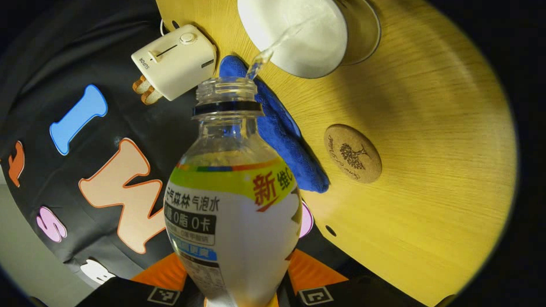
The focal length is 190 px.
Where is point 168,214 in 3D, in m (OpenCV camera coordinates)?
(-0.048, 0.032, 0.072)

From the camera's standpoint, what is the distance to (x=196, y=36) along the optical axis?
0.33 meters

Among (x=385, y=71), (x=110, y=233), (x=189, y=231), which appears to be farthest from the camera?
(x=110, y=233)

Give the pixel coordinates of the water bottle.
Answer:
(233, 209)

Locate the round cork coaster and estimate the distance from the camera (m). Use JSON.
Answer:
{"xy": [352, 153], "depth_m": 0.256}

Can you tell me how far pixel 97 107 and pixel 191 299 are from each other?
0.76 meters

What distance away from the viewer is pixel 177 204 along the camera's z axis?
70mm

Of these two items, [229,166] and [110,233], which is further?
[110,233]

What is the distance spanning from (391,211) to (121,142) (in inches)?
30.37

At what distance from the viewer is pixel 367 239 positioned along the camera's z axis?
0.38 m

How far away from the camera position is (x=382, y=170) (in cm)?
21.8

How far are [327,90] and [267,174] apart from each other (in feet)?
0.59

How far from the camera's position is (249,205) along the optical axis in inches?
2.75

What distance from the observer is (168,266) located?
0.262 ft

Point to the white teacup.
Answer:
(293, 19)

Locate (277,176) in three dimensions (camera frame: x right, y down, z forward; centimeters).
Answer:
(0.2, 1.2, 8.3)

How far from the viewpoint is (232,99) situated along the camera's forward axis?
0.09 meters

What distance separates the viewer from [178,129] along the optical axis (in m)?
0.58

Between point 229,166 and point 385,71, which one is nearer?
point 229,166

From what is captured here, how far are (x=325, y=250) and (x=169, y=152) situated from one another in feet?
2.53
